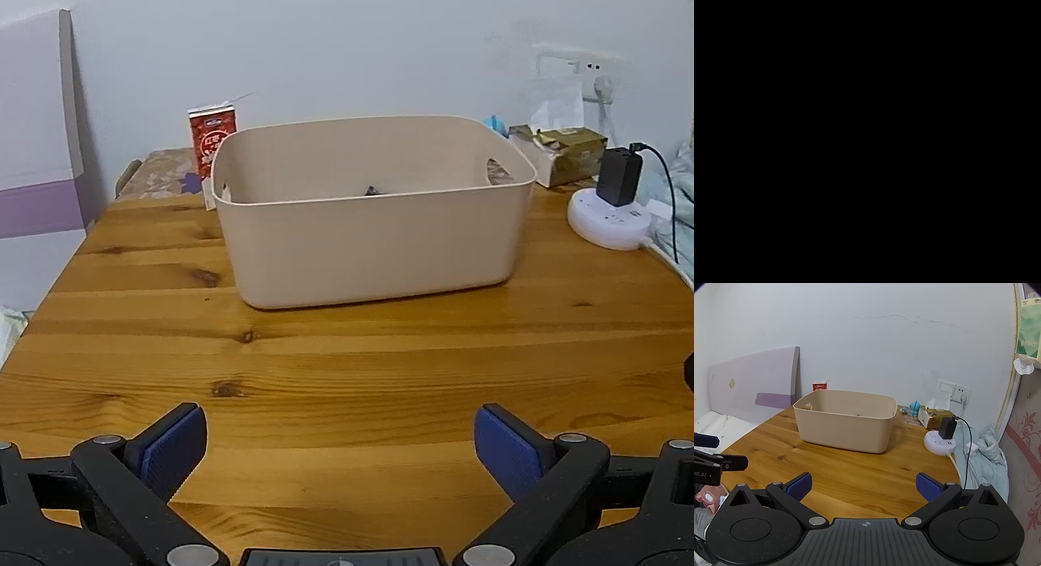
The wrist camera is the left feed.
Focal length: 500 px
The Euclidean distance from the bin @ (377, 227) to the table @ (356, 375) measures 11.9 cm.
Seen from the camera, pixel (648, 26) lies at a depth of 71.0 cm.
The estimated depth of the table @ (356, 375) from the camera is 39.7 cm.
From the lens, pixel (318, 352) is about 41.9 cm away.
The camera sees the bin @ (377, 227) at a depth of 40.3 cm.
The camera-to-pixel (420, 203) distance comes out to 39.4 cm.
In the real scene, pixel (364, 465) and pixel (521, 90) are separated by 71.2 cm, point to point.
